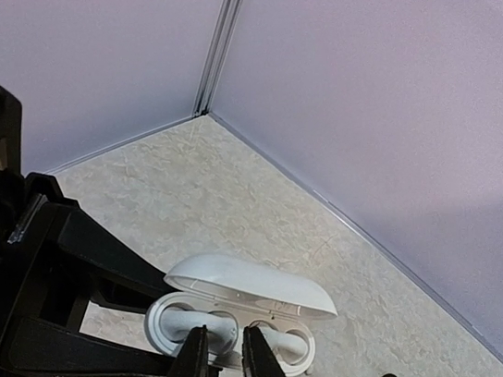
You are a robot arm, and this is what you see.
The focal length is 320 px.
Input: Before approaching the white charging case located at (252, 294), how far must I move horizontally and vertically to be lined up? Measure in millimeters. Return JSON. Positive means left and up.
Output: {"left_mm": -10, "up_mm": 6}
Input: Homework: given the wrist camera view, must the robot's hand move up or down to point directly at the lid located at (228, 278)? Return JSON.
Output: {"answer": "up"}
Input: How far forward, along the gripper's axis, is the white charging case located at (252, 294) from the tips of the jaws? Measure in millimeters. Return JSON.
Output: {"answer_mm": 16}
